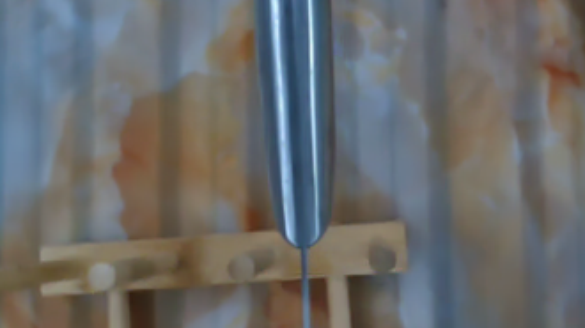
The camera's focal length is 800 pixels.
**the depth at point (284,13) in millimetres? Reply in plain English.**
Roughly 163 mm from the viewpoint.

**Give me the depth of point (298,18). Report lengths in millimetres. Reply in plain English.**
Its depth is about 163 mm.

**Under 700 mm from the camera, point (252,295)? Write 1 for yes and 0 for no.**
1

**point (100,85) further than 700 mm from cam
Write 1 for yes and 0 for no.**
0

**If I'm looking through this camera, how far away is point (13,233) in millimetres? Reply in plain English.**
I'd estimate 364 mm.

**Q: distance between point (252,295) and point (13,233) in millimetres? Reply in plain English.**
My estimate is 112 mm.

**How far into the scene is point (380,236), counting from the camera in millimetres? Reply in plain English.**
Around 336 mm.

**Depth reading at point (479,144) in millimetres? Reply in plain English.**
Point (479,144) sits about 349 mm away.

